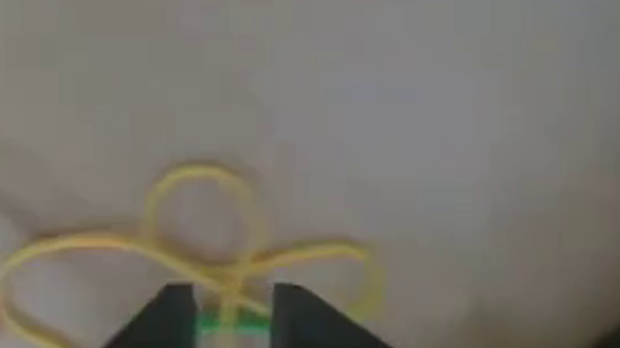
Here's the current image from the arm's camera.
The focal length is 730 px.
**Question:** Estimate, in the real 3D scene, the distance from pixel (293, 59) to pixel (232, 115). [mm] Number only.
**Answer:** 18

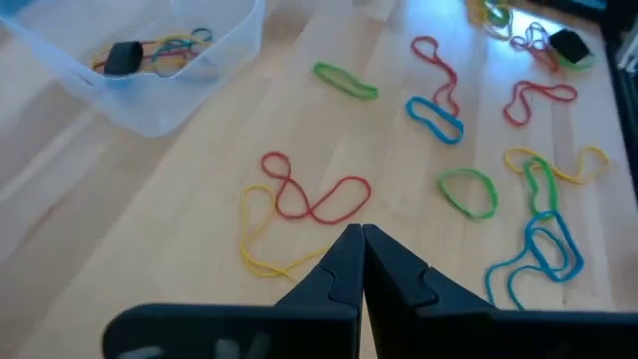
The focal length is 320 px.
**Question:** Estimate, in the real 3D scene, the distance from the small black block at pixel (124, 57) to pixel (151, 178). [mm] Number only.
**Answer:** 124

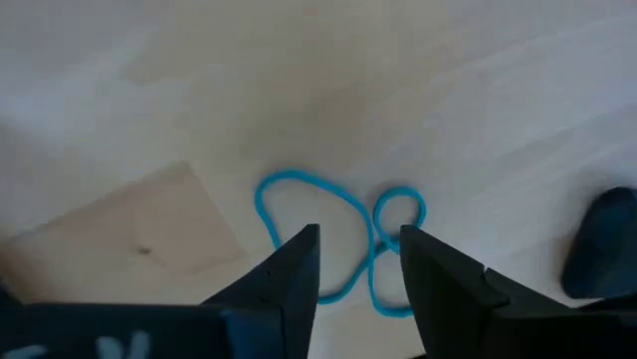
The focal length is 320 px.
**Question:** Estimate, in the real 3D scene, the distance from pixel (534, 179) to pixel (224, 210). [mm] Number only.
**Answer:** 130

